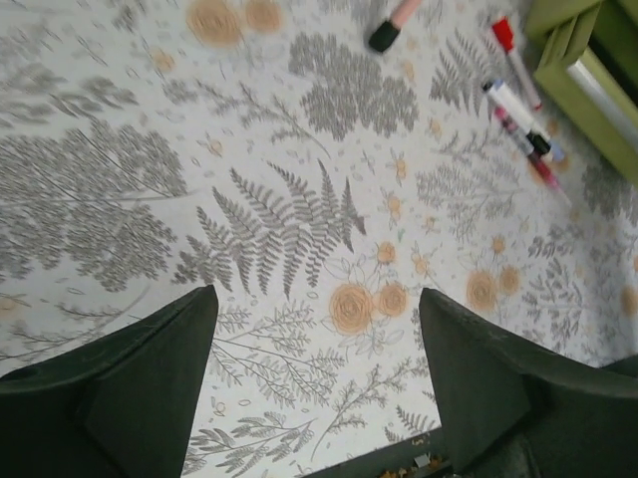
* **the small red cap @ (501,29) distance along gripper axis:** 38 cm
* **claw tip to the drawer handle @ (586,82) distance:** 41 cm
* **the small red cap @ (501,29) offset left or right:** 19 cm right
